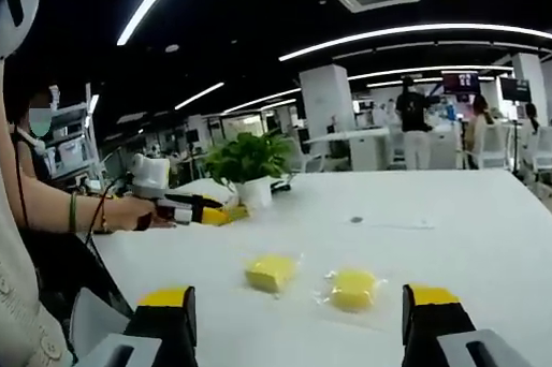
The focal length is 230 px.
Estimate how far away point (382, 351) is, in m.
0.251
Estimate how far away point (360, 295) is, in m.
0.343
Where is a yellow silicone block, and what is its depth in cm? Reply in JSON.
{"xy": [272, 270], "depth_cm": 44.3}
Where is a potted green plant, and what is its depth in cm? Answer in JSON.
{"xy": [248, 160], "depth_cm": 82.3}
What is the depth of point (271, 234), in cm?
69.6
